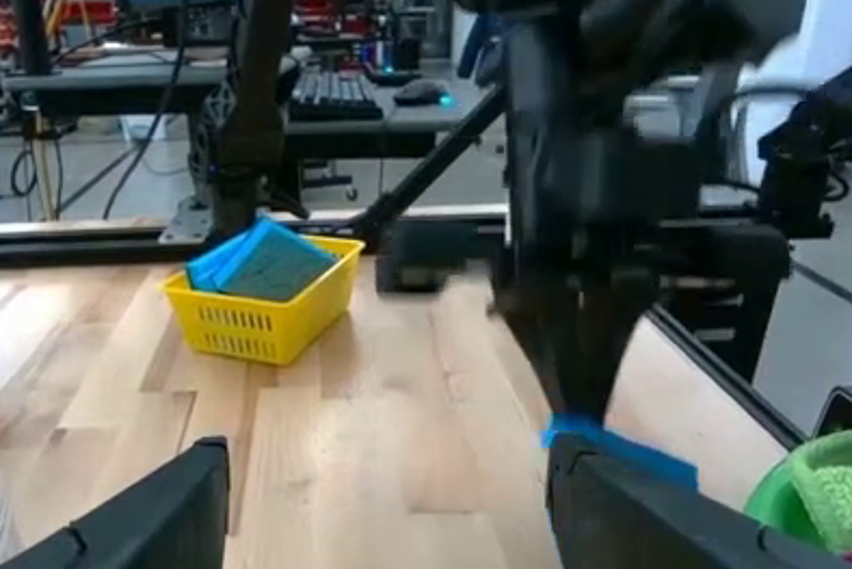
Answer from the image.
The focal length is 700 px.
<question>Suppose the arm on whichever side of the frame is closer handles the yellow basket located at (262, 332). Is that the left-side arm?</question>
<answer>Yes.</answer>
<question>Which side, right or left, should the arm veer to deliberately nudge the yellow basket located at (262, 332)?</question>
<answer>Left.</answer>
